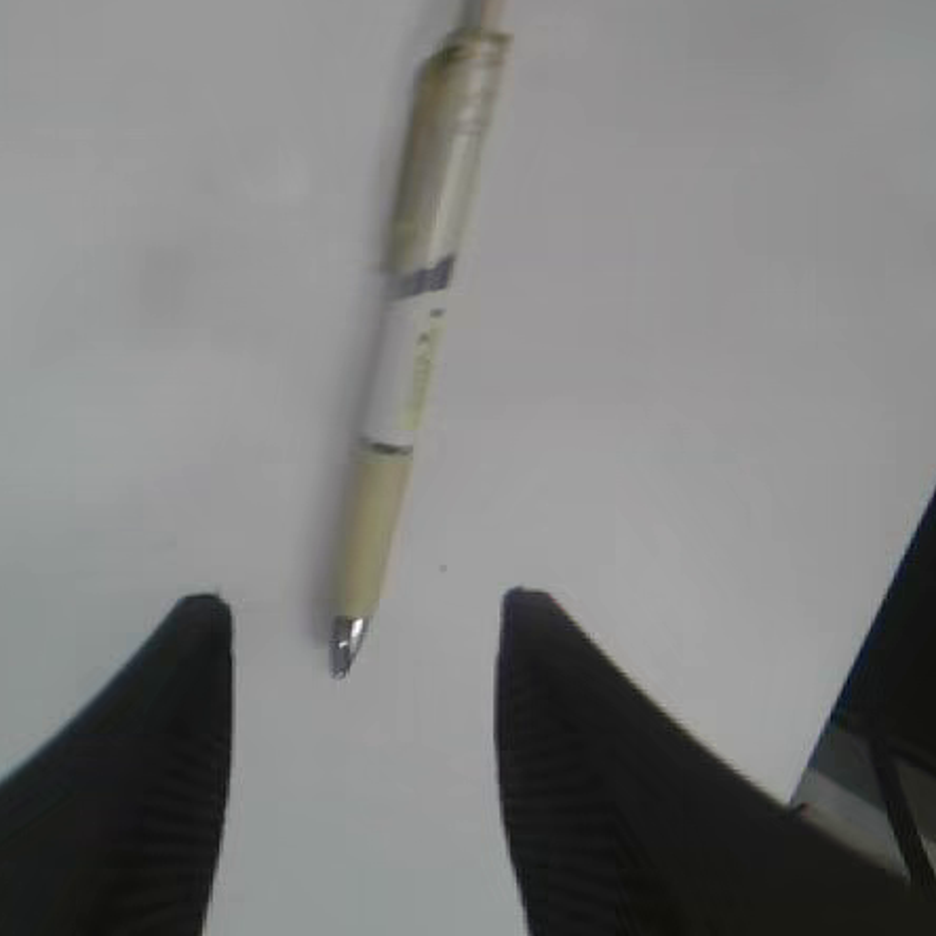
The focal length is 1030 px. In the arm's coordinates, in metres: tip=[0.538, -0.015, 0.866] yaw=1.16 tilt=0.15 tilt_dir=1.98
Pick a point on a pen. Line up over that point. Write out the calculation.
Pen: at (456, 87)
Where the gripper would land: (308, 419)
Gap right in the picture ~ 0.029 m
Gap up in the picture ~ 0.068 m
Picture right, in the arm's axes = (cos(yaw), sin(yaw)) = (cos(1.16), sin(1.16)) = (0.399, 0.917)
Picture up, in the arm's axes = (-sin(yaw), cos(yaw)) = (-0.917, 0.399)
Move = gap right * picture right + gap up * picture up = 0.029 * (0.399, 0.917) + 0.068 * (-0.917, 0.399) = (-0.051, 0.054) m
New position = tip + move = (0.538, -0.015) + (-0.051, 0.054) = (0.487, 0.039) m
Length of the move = sqrt((-0.051)**2 + 0.054**2) = 0.074 m
Already lined up (within 0.02 m)? 0.074 >= 0.02, so no
